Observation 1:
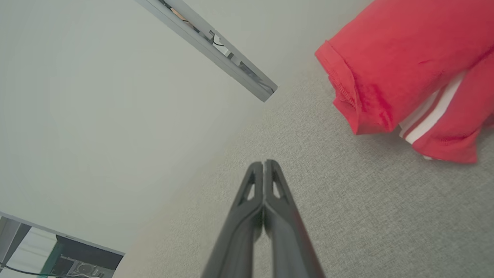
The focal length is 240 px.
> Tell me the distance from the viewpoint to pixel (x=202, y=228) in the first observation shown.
39 centimetres.
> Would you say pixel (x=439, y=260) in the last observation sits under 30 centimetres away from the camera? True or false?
True.
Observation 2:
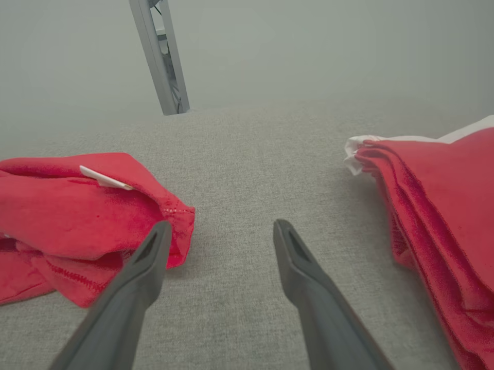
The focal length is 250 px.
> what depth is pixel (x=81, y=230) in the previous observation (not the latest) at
102 centimetres.
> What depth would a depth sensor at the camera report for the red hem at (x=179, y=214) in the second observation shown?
14 centimetres.
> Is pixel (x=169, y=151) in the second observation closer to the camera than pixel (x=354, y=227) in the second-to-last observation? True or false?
False.
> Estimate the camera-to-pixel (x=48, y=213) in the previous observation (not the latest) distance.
96 centimetres.
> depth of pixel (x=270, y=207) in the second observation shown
20 centimetres.
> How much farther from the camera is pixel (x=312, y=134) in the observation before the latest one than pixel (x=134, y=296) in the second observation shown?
24 centimetres.
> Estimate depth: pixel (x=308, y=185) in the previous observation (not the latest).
26 centimetres.
